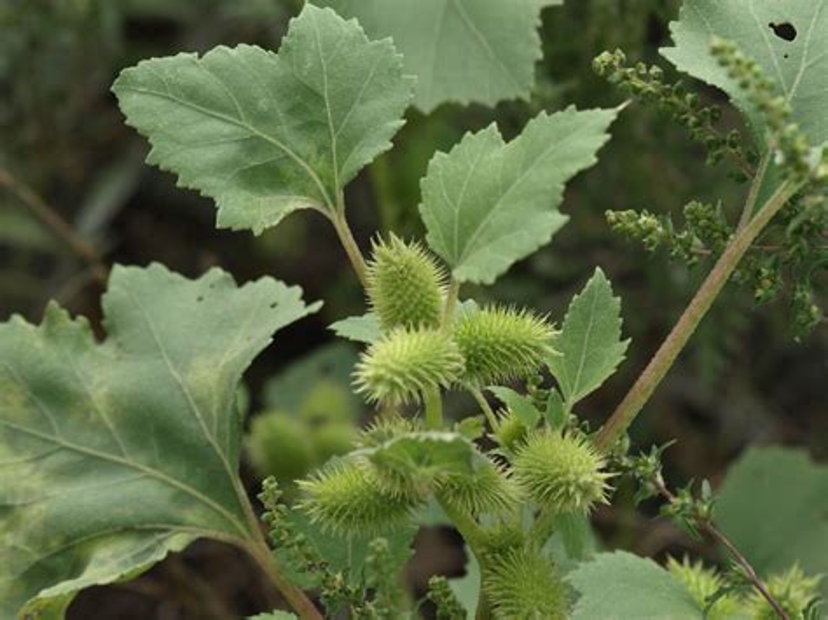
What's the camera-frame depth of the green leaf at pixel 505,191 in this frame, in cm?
38.2

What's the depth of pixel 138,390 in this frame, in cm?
43.3

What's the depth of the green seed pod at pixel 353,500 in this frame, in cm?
38.6

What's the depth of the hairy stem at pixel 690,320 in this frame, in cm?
39.6

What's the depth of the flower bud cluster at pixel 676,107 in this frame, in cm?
42.8

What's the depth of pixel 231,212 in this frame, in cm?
40.6

